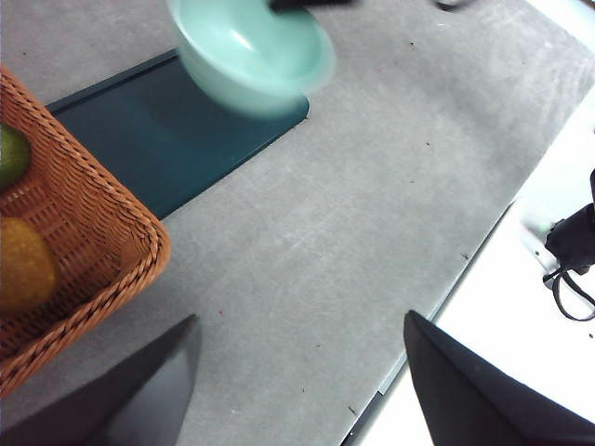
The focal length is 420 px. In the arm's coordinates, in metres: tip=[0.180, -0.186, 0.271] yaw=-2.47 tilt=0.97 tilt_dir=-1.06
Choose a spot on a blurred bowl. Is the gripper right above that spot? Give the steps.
Blurred bowl: at (252, 51)
Spot straight below the gripper: (234, 439)
Offset right in the image ≈ -0.022 m (as if seen from straight overhead; perspective puts the point's pixel right of the landing spot)
Offset up in the image ≈ 0.341 m
Image right, in the arm's axes = (cos(yaw), sin(yaw)) = (cos(-2.47), sin(-2.47)) = (-0.783, -0.622)
Image up, in the arm's axes = (-sin(yaw), cos(yaw)) = (0.622, -0.783)
Move = offset right × image right + offset up × image up = -0.022 × (-0.783, -0.622) + 0.341 × (0.622, -0.783) = (0.229, -0.253) m
Goal = tip + move = (0.180, -0.186) + (0.229, -0.253) = (0.409, -0.439) m
Distance to move = √(0.229² + (-0.253)²) = 0.341 m
Lined up (within 0.02 m)? 0.341 ≥ 0.02, so no
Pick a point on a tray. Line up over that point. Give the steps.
Tray: at (159, 130)
Spot straight below the gripper: (234, 439)
Offset right in the image ≈ -0.106 m
Offset up in the image ≈ 0.284 m
Image right, in the arm's axes = (cos(yaw), sin(yaw)) = (cos(-2.47), sin(-2.47)) = (-0.783, -0.622)
Image up, in the arm's axes = (-sin(yaw), cos(yaw)) = (0.622, -0.783)
Move = offset right × image right + offset up × image up = -0.106 × (-0.783, -0.622) + 0.284 × (0.622, -0.783) = (0.260, -0.156) m
Goal = tip + move = (0.180, -0.186) + (0.260, -0.156) = (0.440, -0.342) m
Distance to move = √(0.260² + (-0.156)²) = 0.303 m
Lined up before the move (within 0.02 m)? 0.303 ≥ 0.02, so no
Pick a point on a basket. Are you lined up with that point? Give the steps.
Basket: at (85, 252)
Spot straight below the gripper: (234, 439)
Offset right in the image ≈ -0.139 m
Offset up in the image ≈ 0.135 m
Image right, in the arm's axes = (cos(yaw), sin(yaw)) = (cos(-2.47), sin(-2.47)) = (-0.783, -0.622)
Image up, in the arm's axes = (-sin(yaw), cos(yaw)) = (0.622, -0.783)
Move = offset right × image right + offset up × image up = -0.139 × (-0.783, -0.622) + 0.135 × (0.622, -0.783) = (0.193, -0.019) m
Goal = tip + move = (0.180, -0.186) + (0.193, -0.019) = (0.373, -0.205) m
Distance to move = √(0.193² + (-0.019)²) = 0.194 m
Lined up (within 0.02 m)? 0.194 ≥ 0.02, so no
